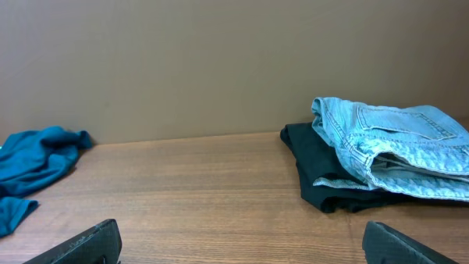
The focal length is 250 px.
Before grasping the blue cloth seen at [408, 151], does the gripper need to go left?
Answer: No.
What is the forward (approach-axis) distance from the jaw tips to the blue cloth seen at [408, 151]?
Answer: 24.2 centimetres.
what sideways move puts the gripper in line with the black garment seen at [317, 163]?
Answer: 10.5 centimetres to the right.
Suppose you drive the end effector forward by 17 centimetres. Would you still come up short of the black garment?
Answer: Yes.
